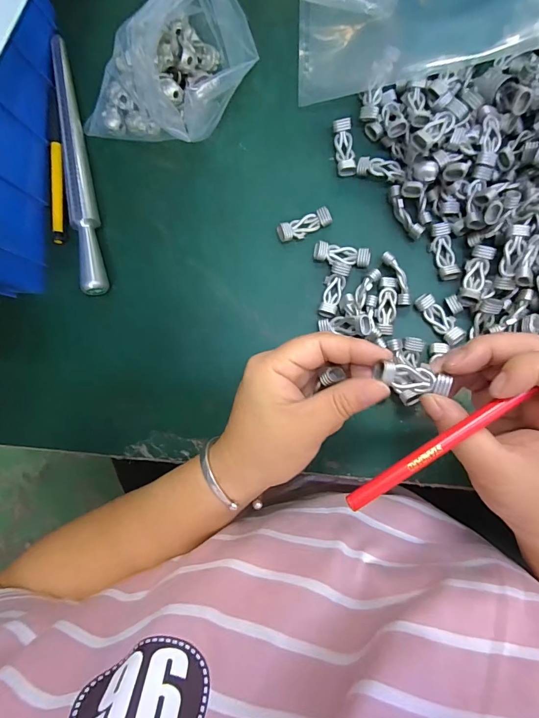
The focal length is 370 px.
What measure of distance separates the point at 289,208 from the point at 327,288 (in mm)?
79

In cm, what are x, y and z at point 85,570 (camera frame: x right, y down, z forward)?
(-11.6, 13.3, 23.5)

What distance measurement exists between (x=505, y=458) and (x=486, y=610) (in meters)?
0.082

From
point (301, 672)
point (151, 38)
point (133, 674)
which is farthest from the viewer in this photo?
point (151, 38)

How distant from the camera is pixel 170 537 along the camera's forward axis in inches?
9.44

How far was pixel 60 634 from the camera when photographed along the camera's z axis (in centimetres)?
18.1

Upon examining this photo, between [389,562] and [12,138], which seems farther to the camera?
[12,138]

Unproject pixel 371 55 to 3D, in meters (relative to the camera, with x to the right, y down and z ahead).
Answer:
(0.086, -0.256, 0.316)

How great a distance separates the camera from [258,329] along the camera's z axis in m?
0.316

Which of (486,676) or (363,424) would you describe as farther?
(363,424)

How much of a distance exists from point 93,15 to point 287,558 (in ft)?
1.598

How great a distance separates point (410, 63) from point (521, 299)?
0.692 ft

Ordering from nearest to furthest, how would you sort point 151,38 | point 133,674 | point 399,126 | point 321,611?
point 133,674 → point 321,611 → point 151,38 → point 399,126

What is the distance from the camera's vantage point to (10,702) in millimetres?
147

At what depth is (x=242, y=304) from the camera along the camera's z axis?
0.324m

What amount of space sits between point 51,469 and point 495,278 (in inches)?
50.38

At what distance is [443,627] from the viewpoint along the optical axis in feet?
0.636

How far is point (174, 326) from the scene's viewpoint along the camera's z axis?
0.334 m

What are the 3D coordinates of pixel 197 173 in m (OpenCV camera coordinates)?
(-0.064, -0.164, 0.331)

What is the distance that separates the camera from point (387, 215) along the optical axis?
0.315 m

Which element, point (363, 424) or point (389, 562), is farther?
point (363, 424)

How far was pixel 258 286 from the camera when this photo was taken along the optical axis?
0.322 m

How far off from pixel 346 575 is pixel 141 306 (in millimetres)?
264
